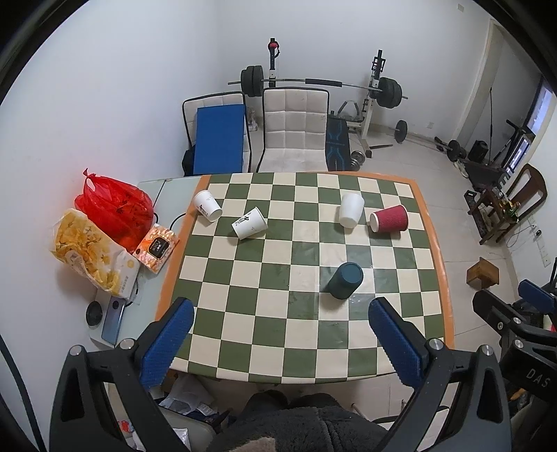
**is there a dark teal cup here
(Y/N)**
Y

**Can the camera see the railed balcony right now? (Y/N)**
N

**Tell me the distance between the camera and the checkered table at pixel 299,330. If it isn't there, say missing.**
Estimated at 0.486 metres.

**Can you see the red plastic bag? (Y/N)**
Y

